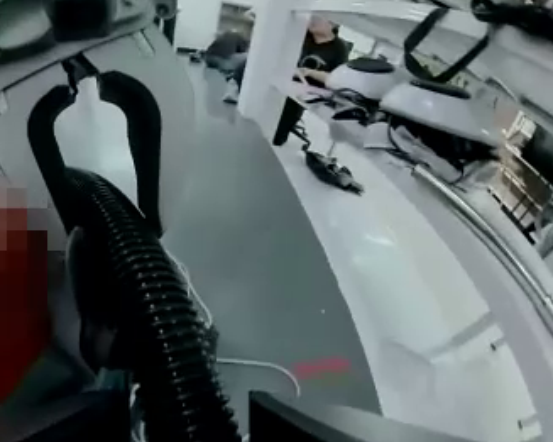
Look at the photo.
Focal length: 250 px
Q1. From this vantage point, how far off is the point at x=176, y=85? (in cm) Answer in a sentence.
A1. The depth is 11.6 cm.

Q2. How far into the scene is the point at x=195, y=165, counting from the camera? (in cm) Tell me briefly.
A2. Roughly 102.6 cm.

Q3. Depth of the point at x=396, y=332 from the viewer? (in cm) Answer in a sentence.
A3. The point at x=396, y=332 sits about 85.9 cm away.

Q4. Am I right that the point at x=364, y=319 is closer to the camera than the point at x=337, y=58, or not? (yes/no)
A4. Yes.

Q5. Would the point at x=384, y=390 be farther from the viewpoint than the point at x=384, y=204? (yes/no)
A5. No.

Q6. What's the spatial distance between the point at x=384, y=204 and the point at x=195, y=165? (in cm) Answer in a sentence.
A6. I get 116.0 cm.

